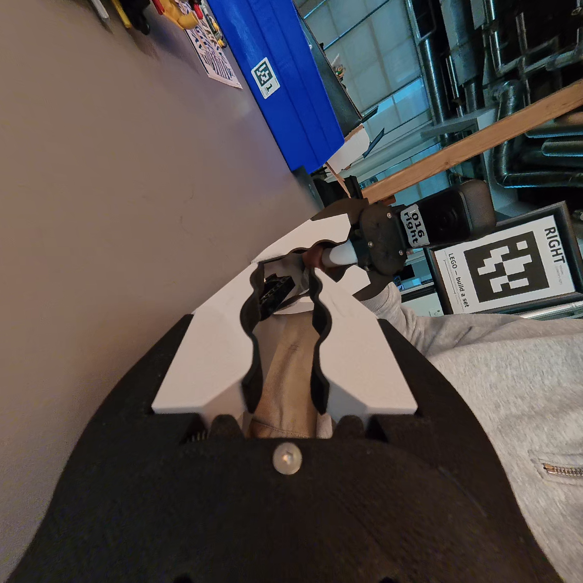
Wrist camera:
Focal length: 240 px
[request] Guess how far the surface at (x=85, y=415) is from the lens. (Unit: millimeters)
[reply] About 79 millimeters
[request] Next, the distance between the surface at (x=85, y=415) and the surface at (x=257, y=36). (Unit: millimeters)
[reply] About 487 millimeters
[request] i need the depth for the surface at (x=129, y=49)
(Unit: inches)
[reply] About 6.3 inches
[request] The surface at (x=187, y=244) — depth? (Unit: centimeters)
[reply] About 14.7 centimeters
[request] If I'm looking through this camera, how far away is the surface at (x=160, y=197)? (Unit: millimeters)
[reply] About 141 millimeters
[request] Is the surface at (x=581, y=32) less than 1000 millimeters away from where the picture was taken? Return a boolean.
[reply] False
